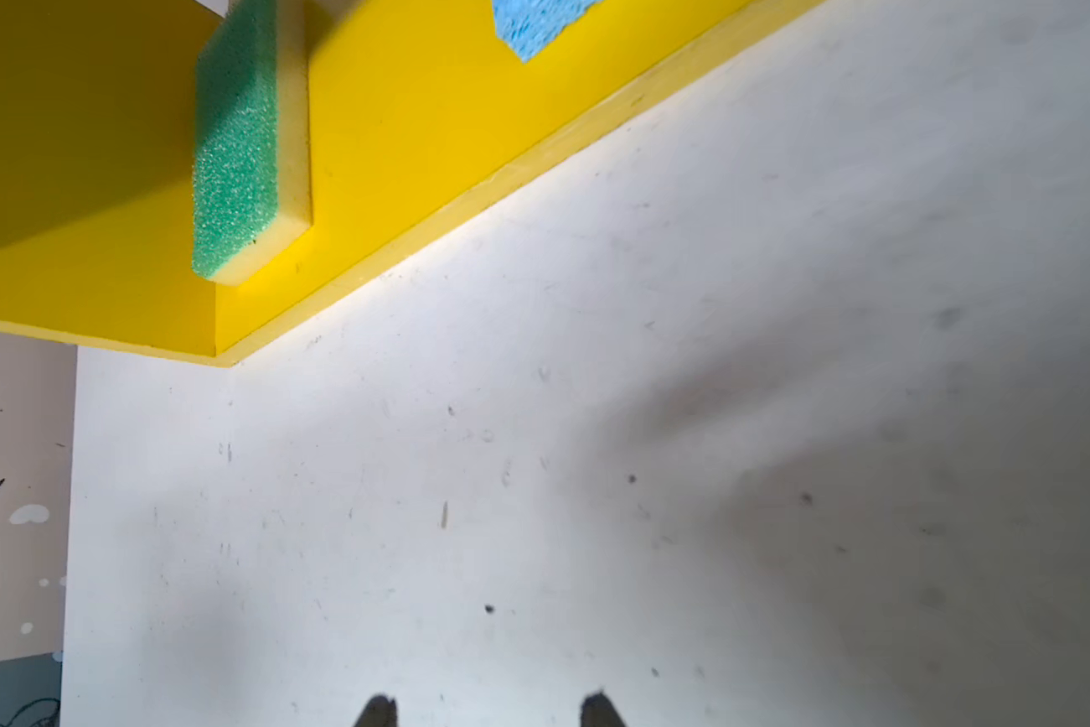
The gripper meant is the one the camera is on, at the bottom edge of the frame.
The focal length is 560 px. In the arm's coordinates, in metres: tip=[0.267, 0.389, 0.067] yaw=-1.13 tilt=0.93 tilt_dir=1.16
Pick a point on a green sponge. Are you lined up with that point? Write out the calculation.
Green sponge: pixel (252, 147)
Going straight down, the gripper lands at: (645, 663)
Offset right in the picture ≈ -0.147 m
Offset up in the picture ≈ 0.171 m
Picture right, in the arm's axes = (cos(yaw), sin(yaw)) = (cos(-1.13), sin(-1.13)) = (0.427, -0.904)
Picture up, in the arm's axes = (-sin(yaw), cos(yaw)) = (0.904, 0.427)
Move = offset right × picture right + offset up × picture up = -0.147 × (0.427, -0.904) + 0.171 × (0.904, 0.427) = (0.092, 0.206) m
Goal = tip + move = (0.267, 0.389) + (0.092, 0.206) = (0.359, 0.595) m
Distance to move = √(0.092² + 0.206²) = 0.226 m
Lined up (within 0.02 m)? 0.226 ≥ 0.02, so no
